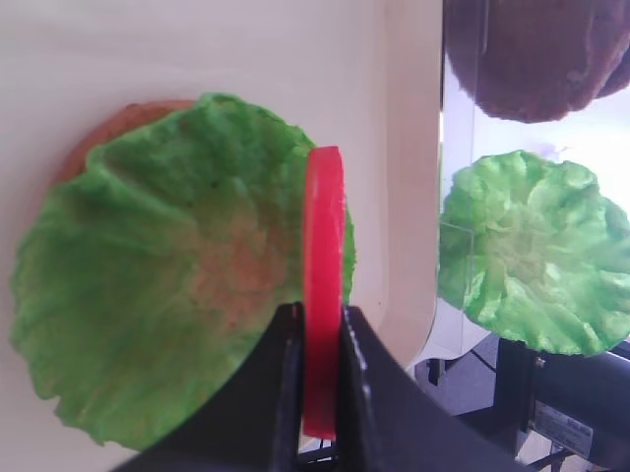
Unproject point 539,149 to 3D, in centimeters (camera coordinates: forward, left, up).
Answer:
(35.1, -16.2, 4.7)

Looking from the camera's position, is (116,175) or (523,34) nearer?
(116,175)

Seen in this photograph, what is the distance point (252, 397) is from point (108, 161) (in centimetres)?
8.1

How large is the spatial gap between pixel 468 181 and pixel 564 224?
0.173ft

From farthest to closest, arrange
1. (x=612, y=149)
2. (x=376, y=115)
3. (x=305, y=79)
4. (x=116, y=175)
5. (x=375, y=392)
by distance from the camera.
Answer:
(x=612, y=149), (x=376, y=115), (x=305, y=79), (x=116, y=175), (x=375, y=392)

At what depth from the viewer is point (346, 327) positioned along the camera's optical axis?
103mm

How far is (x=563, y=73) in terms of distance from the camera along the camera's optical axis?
0.183 m

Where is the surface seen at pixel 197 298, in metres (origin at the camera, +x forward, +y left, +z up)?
(0.158, 0.039, -0.027)

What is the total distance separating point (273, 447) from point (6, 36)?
12.3 centimetres

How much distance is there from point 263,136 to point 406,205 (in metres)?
0.104

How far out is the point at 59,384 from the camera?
132 mm

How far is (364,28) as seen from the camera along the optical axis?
8.01 inches

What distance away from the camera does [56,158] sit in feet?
0.457

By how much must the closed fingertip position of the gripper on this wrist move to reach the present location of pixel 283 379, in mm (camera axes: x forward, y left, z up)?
(-38, 7, 0)

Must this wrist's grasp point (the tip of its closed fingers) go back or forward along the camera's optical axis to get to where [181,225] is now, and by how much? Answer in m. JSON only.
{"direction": "forward", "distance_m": 0.027}

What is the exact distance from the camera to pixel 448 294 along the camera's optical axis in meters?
0.292

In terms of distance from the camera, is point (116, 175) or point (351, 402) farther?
point (116, 175)

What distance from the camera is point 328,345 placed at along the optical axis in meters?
0.103

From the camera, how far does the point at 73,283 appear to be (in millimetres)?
130

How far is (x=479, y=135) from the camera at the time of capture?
28.9 cm

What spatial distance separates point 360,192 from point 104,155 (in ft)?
0.419

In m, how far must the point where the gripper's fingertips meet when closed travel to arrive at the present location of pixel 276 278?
0.059

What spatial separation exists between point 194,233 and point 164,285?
0.060ft

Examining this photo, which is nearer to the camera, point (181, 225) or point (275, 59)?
point (181, 225)

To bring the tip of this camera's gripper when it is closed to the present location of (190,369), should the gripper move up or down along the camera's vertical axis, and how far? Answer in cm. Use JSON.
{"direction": "down", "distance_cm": 2.4}

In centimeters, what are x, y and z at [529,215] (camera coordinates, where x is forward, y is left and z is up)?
(25.6, -11.2, -0.1)

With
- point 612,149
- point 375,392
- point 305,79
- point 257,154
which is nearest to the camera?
point 375,392
